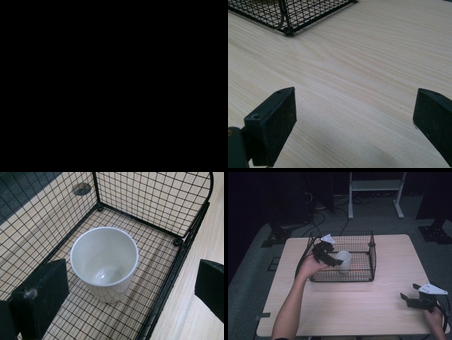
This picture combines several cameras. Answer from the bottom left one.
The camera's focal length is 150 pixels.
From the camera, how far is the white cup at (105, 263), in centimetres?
It's roughly 25.3 cm from the lens.
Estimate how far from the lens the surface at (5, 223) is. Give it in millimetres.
Somewhere near 334 mm.
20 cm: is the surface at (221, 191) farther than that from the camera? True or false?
true
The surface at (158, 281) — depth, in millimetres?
Depth: 256 mm.
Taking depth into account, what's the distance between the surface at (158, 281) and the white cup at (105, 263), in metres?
Somewhere around 0.096 m.
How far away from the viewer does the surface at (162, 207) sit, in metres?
It's about 0.337 m away.
